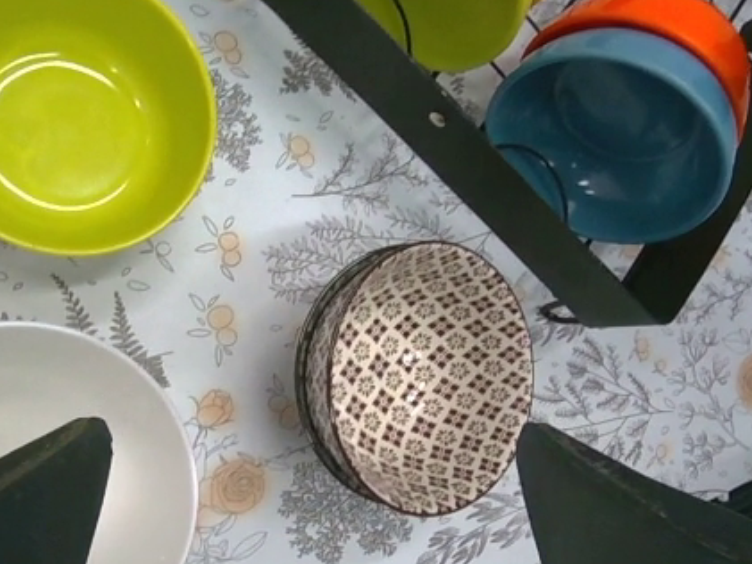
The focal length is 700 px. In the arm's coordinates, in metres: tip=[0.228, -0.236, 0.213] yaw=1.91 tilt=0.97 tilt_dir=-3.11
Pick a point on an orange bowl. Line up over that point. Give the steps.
Orange bowl: pixel (672, 13)
Spot straight below the gripper: (150, 403)
Error right in the picture ≈ 0.195 m
Error up in the picture ≈ 0.167 m
Picture right, in the arm's axes = (cos(yaw), sin(yaw)) = (cos(1.91), sin(1.91)) = (-0.333, 0.943)
Picture up, in the arm's axes = (-sin(yaw), cos(yaw)) = (-0.943, -0.333)
Move = error right × picture right + error up × picture up = 0.195 × (-0.333, 0.943) + 0.167 × (-0.943, -0.333) = (-0.222, 0.128) m
New position = tip + move = (0.228, -0.236) + (-0.222, 0.128) = (0.006, -0.108) m
Distance to move = √((-0.222)² + 0.128²) = 0.256 m
Lined up to begin with (within 0.02 m)? 0.256 ≥ 0.02, so no
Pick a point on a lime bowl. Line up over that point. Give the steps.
Lime bowl: pixel (59, 106)
Spot straight below the gripper: (150, 403)
Error right in the picture ≈ -0.043 m
Error up in the picture ≈ 0.128 m
Picture right, in the arm's axes = (cos(yaw), sin(yaw)) = (cos(1.91), sin(1.91)) = (-0.333, 0.943)
Picture up, in the arm's axes = (-sin(yaw), cos(yaw)) = (-0.943, -0.333)
Move = error right × picture right + error up × picture up = -0.043 × (-0.333, 0.943) + 0.128 × (-0.943, -0.333) = (-0.106, -0.083) m
New position = tip + move = (0.228, -0.236) + (-0.106, -0.083) = (0.122, -0.319) m
Distance to move = √((-0.106)² + (-0.083)²) = 0.135 m
Lined up to begin with (within 0.02 m)? 0.135 ≥ 0.02, so no
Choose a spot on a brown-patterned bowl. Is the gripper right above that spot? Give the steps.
Brown-patterned bowl: pixel (429, 357)
Spot straight below the gripper: (150, 403)
Error right in the picture ≈ 0.132 m
Error up in the picture ≈ 0.021 m
Picture right, in the arm's axes = (cos(yaw), sin(yaw)) = (cos(1.91), sin(1.91)) = (-0.333, 0.943)
Picture up, in the arm's axes = (-sin(yaw), cos(yaw)) = (-0.943, -0.333)
Move = error right × picture right + error up × picture up = 0.132 × (-0.333, 0.943) + 0.021 × (-0.943, -0.333) = (-0.064, 0.117) m
New position = tip + move = (0.228, -0.236) + (-0.064, 0.117) = (0.164, -0.119) m
Distance to move = √((-0.064)² + 0.117²) = 0.133 m
Lined up (within 0.02 m)? 0.133 ≥ 0.02, so no
